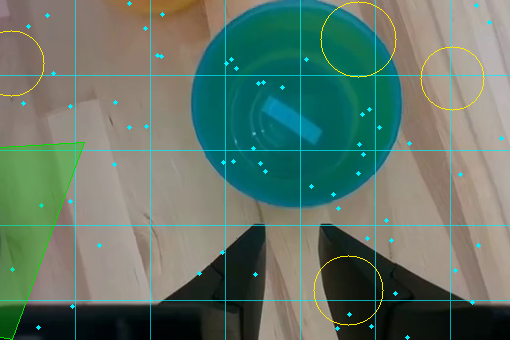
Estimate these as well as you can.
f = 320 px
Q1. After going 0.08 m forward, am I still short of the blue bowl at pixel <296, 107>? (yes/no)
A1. yes

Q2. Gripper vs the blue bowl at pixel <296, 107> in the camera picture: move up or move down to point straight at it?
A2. Up, toward the blue bowl at pixel <296, 107>.

